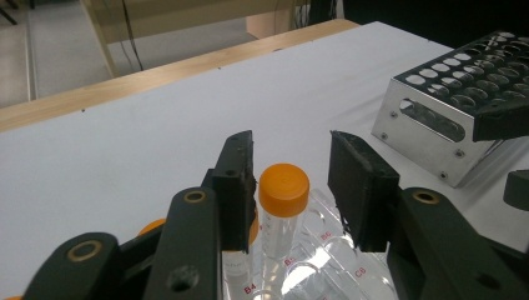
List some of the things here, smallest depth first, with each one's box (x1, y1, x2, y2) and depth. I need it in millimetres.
1. orange-capped plastic tube: [258, 164, 309, 218], 107 mm
2. metal test tube rack: [372, 31, 529, 188], 238 mm

